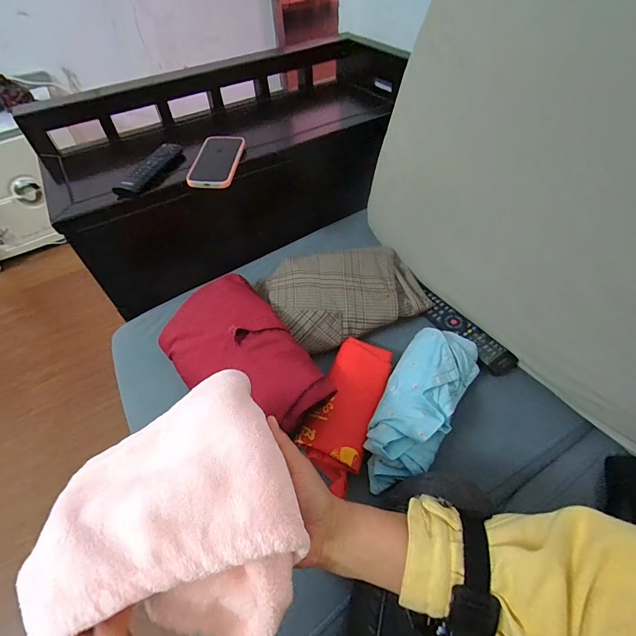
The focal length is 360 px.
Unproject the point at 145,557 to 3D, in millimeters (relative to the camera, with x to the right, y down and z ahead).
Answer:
(-120, 167, 249)

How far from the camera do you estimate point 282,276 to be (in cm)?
69.1

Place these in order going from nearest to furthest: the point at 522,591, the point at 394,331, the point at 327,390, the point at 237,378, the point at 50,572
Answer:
1. the point at 50,572
2. the point at 522,591
3. the point at 237,378
4. the point at 327,390
5. the point at 394,331

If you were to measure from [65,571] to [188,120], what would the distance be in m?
0.967

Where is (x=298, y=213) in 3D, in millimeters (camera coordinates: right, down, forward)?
(-53, -285, 976)

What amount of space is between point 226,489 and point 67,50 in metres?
2.172

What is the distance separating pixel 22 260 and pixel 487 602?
2.131m

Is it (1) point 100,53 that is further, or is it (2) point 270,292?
(1) point 100,53

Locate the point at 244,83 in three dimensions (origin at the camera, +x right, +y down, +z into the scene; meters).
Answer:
(-0.194, -0.616, 0.939)

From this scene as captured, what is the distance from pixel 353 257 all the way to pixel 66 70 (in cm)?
185.4

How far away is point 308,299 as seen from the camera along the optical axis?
2.128 ft

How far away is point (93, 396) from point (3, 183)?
1.061m

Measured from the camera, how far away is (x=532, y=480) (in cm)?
52.1

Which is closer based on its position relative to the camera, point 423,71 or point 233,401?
point 233,401

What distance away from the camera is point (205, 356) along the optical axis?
0.591 meters

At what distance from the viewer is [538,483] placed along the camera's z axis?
1.696 feet

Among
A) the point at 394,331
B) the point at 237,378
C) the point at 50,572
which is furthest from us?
the point at 394,331

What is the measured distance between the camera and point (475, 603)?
286mm

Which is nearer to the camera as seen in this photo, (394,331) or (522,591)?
(522,591)

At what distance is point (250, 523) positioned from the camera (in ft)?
0.892

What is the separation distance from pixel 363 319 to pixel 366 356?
74 millimetres

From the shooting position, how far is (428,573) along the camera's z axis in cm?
29.3

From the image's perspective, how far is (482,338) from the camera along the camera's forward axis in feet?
2.034
